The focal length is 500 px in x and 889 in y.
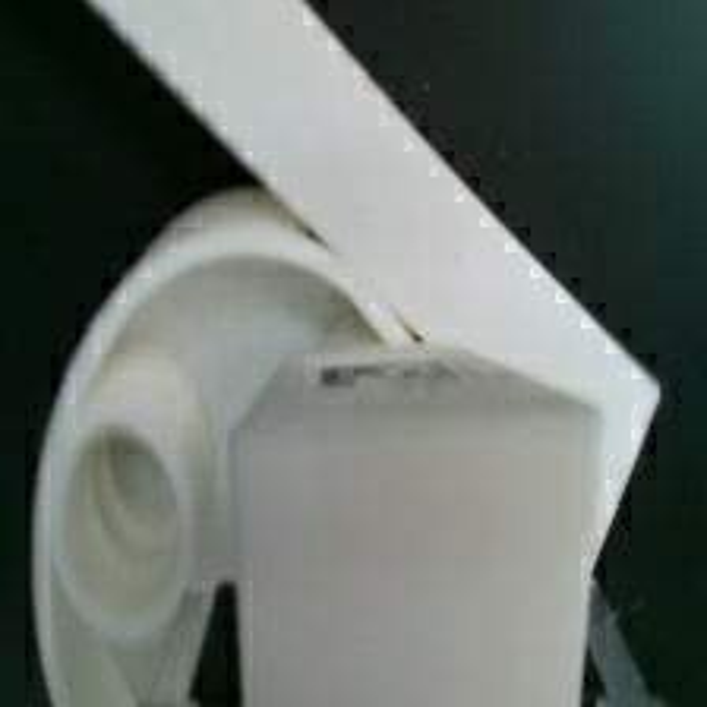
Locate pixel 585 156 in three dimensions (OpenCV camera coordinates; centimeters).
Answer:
(6.0, -2.9, 13.3)

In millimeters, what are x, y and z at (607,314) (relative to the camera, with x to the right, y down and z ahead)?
(70, -5, 141)

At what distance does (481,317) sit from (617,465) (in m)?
0.040

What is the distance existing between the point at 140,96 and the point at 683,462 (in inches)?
6.44

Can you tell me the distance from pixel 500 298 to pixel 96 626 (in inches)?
4.04

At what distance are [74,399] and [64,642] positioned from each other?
4.0cm

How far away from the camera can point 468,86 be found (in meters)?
0.128

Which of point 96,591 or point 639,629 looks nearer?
point 96,591

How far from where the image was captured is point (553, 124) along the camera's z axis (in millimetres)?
131

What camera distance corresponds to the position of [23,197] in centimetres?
12.6

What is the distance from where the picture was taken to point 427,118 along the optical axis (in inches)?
5.05

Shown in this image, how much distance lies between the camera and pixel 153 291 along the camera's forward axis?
10.4 centimetres

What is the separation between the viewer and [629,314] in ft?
0.464

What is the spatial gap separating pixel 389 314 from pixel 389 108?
0.079 ft

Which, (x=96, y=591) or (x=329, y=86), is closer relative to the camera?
(x=329, y=86)

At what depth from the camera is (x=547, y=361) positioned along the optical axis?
0.112m

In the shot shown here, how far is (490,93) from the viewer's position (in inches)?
5.05

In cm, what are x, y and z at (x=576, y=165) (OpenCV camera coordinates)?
(5.8, -2.7, 13.3)

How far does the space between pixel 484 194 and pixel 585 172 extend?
27 millimetres

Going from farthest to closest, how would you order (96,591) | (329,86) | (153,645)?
(153,645), (96,591), (329,86)

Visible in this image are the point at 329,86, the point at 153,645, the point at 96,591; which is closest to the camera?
the point at 329,86

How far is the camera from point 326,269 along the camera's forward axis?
0.105 m

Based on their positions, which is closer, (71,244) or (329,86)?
(329,86)
